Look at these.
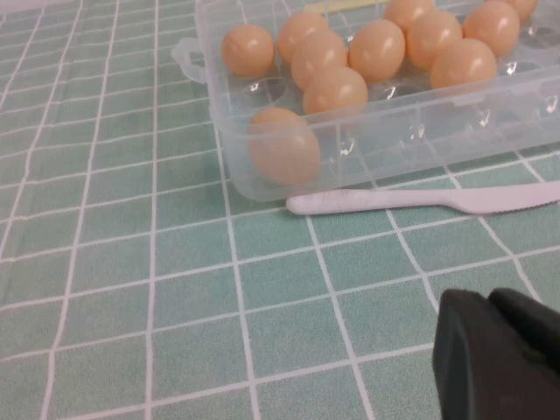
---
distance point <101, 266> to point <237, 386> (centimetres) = 12
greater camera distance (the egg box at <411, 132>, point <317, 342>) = egg box at <411, 132>
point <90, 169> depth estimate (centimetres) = 40
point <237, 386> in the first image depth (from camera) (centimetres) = 25
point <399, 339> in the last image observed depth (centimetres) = 25
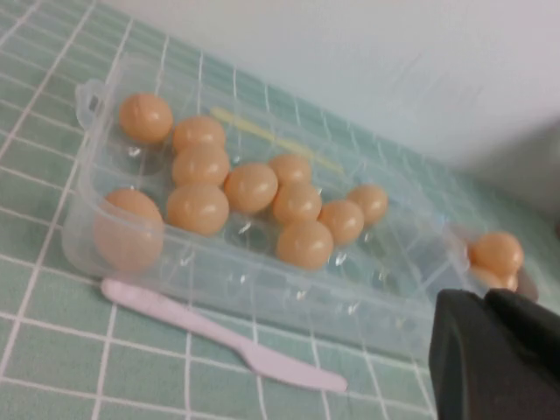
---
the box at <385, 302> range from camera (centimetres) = 36
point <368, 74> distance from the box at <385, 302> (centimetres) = 47
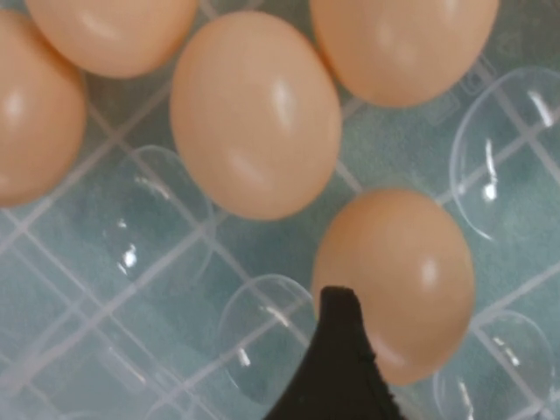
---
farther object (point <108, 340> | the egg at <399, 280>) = point <108, 340>
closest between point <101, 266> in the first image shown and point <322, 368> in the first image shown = point <322, 368> in the first image shown
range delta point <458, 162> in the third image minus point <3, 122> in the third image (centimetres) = 3
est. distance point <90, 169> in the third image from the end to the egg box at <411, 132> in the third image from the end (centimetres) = 24
